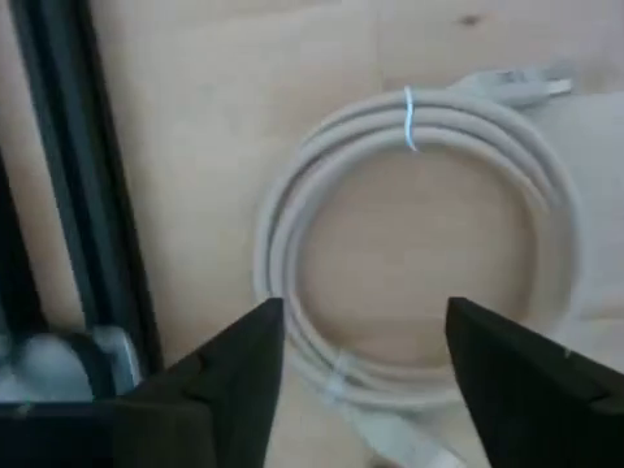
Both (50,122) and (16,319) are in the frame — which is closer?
(50,122)

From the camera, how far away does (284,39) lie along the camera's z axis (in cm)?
16.3

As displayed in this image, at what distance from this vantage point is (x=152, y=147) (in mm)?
180

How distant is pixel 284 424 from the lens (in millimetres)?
204

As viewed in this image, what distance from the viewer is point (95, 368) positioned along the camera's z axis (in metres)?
0.180

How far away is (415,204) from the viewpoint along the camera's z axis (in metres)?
0.171

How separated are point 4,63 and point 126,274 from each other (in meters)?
0.102

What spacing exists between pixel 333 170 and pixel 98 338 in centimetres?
12.1

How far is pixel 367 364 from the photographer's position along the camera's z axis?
0.578 feet

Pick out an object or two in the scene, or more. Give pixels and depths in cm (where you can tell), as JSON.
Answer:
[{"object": "beige coiled cable", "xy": [420, 246]}, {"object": "black frame rail", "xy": [87, 168], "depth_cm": 16.8}]

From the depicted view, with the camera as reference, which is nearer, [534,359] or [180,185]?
[534,359]

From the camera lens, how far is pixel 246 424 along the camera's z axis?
0.240 ft

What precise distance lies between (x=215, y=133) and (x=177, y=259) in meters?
0.059

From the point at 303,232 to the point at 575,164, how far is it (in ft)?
0.363

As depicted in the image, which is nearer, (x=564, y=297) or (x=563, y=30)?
(x=563, y=30)

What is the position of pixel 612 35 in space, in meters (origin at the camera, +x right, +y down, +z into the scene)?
(0.109, -0.072, 0.149)

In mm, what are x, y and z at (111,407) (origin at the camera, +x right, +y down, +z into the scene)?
(-17, 15, 37)

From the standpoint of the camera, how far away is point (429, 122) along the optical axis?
153mm
